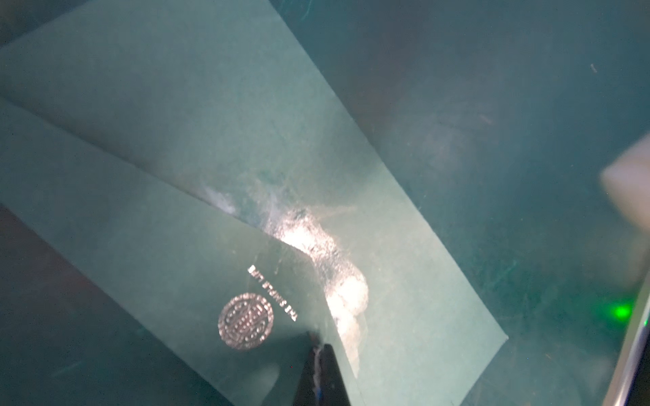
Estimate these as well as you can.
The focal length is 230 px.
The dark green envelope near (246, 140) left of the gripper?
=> Yes
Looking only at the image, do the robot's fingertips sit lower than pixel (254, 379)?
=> No
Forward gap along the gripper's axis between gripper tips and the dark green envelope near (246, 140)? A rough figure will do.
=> ~0.03 meters
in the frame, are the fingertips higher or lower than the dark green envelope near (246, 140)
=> Lower
